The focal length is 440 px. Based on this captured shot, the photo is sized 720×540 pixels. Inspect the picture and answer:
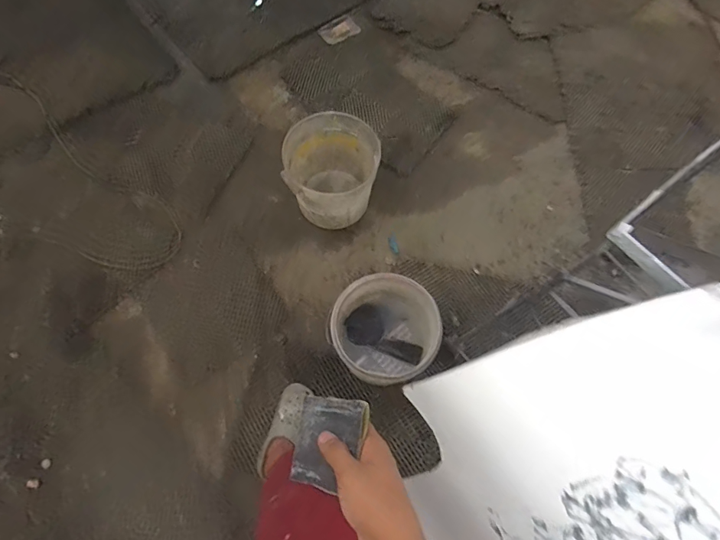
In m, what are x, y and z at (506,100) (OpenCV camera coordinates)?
(0.616, -0.711, 1.844)

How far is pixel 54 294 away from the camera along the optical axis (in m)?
1.49

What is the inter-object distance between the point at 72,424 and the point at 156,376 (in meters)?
0.27

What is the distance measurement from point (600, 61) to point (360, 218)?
130.0 cm

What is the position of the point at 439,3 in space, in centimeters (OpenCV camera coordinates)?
(36.2, -121.4, 200.0)

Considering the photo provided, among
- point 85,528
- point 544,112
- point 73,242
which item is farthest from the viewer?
point 544,112

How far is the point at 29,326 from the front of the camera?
1.42 metres

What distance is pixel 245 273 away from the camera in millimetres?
1549

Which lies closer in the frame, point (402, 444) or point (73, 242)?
point (402, 444)

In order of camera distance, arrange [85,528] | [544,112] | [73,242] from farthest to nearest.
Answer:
[544,112] → [73,242] → [85,528]

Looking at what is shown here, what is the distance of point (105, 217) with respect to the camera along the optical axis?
1.60 metres

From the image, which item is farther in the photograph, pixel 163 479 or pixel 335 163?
pixel 335 163

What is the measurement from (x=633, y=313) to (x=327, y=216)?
1.11 m

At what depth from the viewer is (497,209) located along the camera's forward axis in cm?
168.9

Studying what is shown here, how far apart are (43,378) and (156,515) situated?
56.2cm

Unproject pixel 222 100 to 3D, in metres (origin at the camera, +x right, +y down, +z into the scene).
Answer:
(-0.557, -0.686, 1.778)

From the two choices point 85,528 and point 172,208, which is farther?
point 172,208

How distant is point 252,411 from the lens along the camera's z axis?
4.546 feet

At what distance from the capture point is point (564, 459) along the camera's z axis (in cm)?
50.7

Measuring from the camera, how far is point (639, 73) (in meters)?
1.87

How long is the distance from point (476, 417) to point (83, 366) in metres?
1.33

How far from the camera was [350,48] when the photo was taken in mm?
1876

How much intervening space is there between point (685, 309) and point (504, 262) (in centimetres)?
121.1
